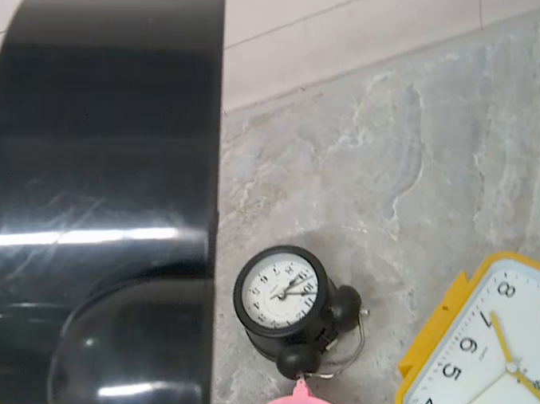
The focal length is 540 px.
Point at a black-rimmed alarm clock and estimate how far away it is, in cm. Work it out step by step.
Location: (293, 308)
Opposite edges: (244, 265), (331, 343)
Apparent size = √((331 - 244)² + (343 - 265)²) = 117 px
Physical size ≈ 9.4 cm
Depth = focal length · physical size / apparent size = 540 · 9.4 / 117 = 43.4 cm
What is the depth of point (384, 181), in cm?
52.9
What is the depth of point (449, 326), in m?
0.416
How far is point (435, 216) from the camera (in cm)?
48.5
